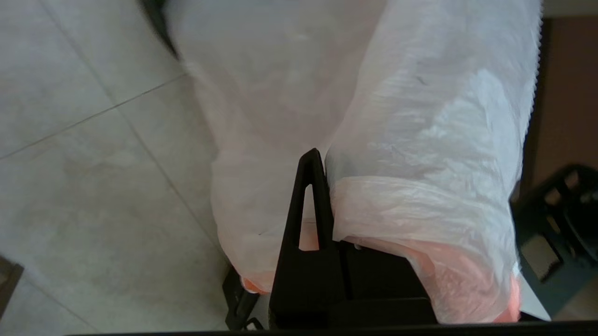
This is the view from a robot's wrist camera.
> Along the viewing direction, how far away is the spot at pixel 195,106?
58.6 centimeters
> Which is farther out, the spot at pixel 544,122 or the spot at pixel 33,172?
The spot at pixel 544,122
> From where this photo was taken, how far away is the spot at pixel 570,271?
44.6 centimeters
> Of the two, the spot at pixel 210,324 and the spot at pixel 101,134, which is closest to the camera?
The spot at pixel 101,134
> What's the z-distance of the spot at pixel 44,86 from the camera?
47.2 centimeters
